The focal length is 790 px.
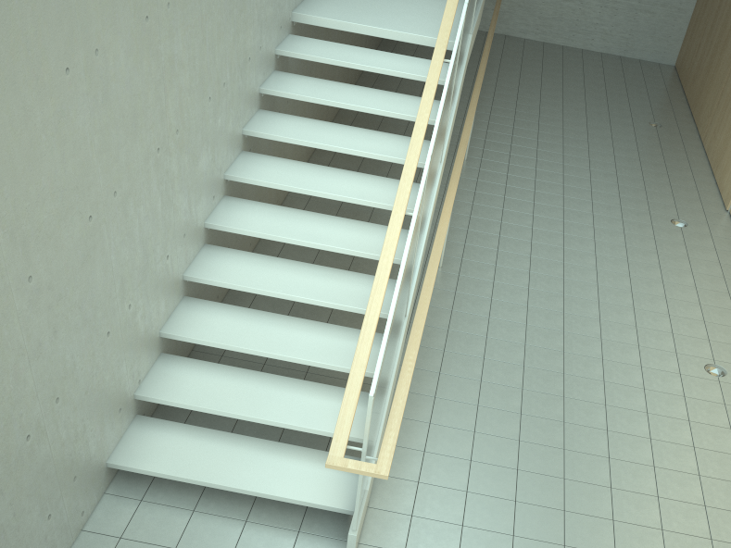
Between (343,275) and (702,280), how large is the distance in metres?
4.03

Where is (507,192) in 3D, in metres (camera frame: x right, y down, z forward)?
(1.55, -0.84, 9.34)

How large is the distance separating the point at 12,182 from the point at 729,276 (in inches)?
270

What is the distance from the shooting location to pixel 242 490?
14.9ft

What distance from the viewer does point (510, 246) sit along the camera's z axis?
8179 mm

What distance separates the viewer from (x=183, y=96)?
17.7 feet

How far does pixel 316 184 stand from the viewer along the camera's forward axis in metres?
6.42

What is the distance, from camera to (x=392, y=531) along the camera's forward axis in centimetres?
457

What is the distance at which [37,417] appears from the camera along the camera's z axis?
379 centimetres

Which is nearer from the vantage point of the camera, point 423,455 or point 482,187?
point 423,455

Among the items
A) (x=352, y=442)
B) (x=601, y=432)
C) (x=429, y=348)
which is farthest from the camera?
(x=429, y=348)

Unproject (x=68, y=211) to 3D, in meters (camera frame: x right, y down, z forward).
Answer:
(-1.38, -0.26, 4.00)

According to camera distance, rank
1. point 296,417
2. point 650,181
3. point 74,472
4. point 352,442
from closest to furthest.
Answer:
point 74,472, point 296,417, point 352,442, point 650,181

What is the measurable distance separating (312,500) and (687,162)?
26.8 feet

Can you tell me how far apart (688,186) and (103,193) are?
7778 mm

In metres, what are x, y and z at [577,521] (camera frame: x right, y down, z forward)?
(1.36, 1.52, 4.81)

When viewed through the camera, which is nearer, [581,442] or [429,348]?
[581,442]

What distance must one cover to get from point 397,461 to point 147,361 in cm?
173

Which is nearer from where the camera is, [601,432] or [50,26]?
[50,26]

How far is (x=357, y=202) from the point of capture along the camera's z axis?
630cm

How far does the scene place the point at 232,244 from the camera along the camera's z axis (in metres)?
6.82

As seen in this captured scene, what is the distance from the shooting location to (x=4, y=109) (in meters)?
3.44

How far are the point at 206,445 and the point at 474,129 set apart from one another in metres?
7.10
